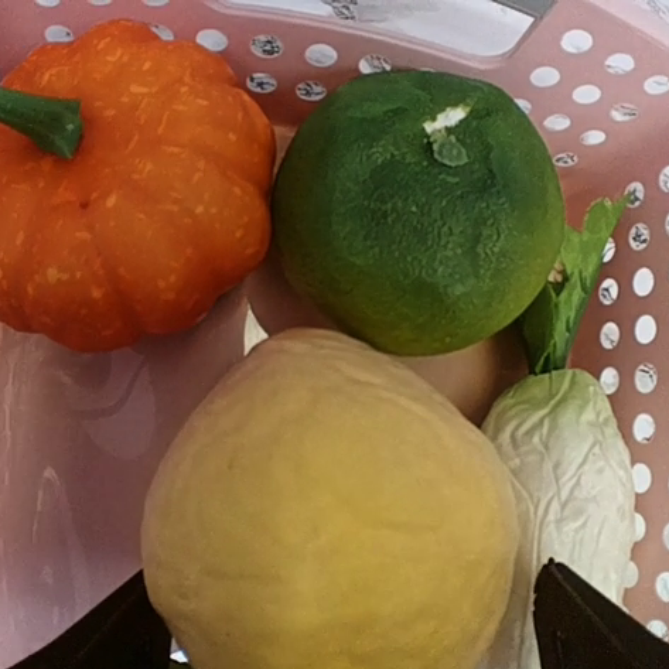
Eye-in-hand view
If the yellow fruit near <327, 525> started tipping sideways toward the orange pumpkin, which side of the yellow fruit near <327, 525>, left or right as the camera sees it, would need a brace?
left

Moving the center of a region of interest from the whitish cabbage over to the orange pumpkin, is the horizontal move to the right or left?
left

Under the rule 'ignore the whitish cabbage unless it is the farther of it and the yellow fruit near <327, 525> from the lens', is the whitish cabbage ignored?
no

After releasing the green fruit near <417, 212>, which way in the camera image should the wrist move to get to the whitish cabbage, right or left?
right

